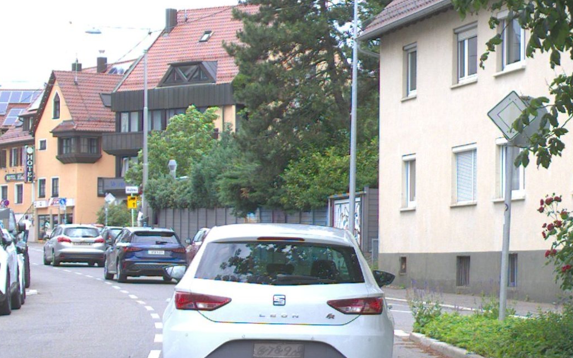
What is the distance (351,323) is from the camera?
13.3 metres

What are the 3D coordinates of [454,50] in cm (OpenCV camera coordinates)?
(414, -315, 4667)

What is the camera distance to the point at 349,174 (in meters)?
56.6

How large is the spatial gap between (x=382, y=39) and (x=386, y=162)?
6.99m

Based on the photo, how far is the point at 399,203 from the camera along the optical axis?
51019 mm

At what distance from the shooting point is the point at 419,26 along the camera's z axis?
158 feet

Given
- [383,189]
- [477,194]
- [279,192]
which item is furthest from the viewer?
[279,192]

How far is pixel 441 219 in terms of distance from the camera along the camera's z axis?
4735 cm

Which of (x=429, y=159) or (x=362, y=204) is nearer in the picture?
(x=429, y=159)

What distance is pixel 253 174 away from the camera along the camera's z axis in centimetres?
6172

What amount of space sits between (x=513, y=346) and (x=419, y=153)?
2972 centimetres

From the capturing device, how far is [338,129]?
58382mm

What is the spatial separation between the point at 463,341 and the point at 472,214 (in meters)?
24.2

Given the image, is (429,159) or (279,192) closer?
(429,159)

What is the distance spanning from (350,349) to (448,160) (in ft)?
111

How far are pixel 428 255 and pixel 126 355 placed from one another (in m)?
28.6

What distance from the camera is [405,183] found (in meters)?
50.3

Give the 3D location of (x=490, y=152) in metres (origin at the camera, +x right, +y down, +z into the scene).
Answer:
(4.79, -0.62, 44.50)

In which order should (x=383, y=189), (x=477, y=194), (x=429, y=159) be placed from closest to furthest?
(x=477, y=194)
(x=429, y=159)
(x=383, y=189)

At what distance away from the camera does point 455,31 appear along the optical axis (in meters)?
46.6

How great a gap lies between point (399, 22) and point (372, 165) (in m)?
7.82

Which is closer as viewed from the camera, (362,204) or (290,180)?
(362,204)

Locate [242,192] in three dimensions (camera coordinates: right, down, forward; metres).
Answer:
(-1.41, 0.43, 61.44)
